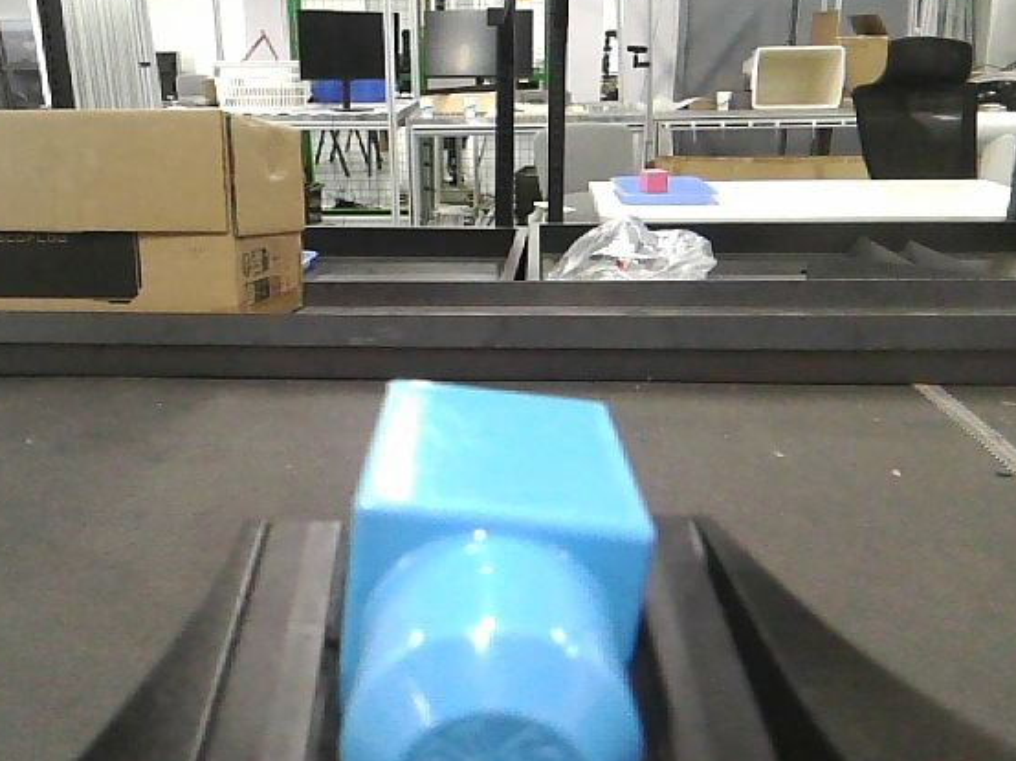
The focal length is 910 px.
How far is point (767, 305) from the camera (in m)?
1.160
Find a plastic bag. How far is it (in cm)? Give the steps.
Location: (618, 250)
Edge pixels: (569, 249), (710, 249)
Size in pixels = 710 - 569 = 141 px
True size ~ 25.7 cm
Depth = focal length * true size / size in pixels = 910 * 25.7 / 141 = 165.9 cm
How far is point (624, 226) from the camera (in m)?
1.727
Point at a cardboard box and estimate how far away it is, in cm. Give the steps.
Location: (21, 211)
Edge pixels: (96, 112), (96, 308)
Size in pixels = 308 - 112 = 196 px
True size ~ 21.1 cm
Depth = focal length * true size / size in pixels = 910 * 21.1 / 196 = 98.0 cm
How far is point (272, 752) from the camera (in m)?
0.076
